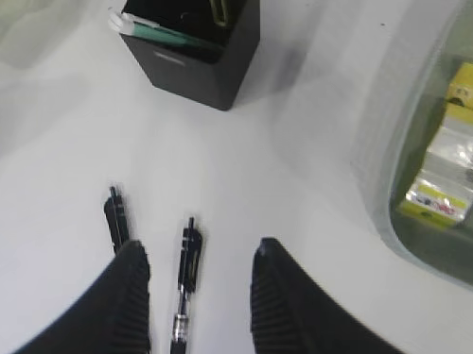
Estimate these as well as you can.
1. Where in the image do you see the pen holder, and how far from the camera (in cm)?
column 194, row 26, 40 centimetres
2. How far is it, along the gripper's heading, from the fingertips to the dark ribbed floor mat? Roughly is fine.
I don't see any dark ribbed floor mat in this image.
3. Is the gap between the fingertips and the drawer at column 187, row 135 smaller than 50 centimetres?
I don't see the drawer anywhere in the frame.
